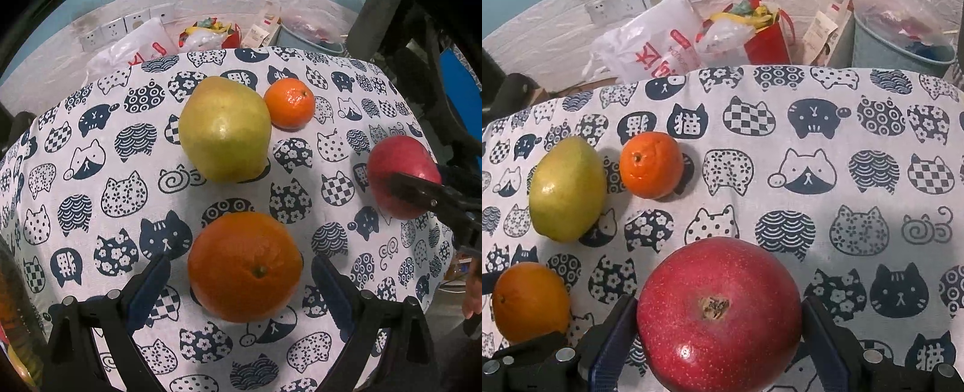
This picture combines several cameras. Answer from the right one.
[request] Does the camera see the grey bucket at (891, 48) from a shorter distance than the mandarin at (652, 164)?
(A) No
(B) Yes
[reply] (A) No
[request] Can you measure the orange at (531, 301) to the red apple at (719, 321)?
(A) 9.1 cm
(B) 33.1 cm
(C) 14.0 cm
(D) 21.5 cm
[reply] (C) 14.0 cm
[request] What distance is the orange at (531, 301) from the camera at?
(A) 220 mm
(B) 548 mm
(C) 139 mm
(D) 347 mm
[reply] (C) 139 mm
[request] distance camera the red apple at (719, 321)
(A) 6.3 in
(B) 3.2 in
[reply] (B) 3.2 in
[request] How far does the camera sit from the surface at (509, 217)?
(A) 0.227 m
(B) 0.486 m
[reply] (A) 0.227 m
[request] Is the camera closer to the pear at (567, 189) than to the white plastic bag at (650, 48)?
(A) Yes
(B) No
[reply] (A) Yes
